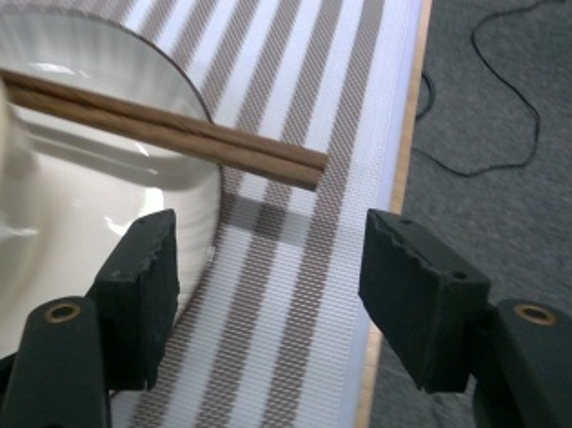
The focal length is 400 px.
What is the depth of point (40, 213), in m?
0.17
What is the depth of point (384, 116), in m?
0.19
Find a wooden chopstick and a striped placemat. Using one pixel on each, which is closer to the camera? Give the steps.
Wooden chopstick: at (287, 164), depth ~ 13.7 cm
Striped placemat: at (296, 64), depth ~ 20.3 cm
Compare the depths: 13.7 < 20.3
Closer to the camera: wooden chopstick
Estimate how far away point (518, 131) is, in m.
0.93
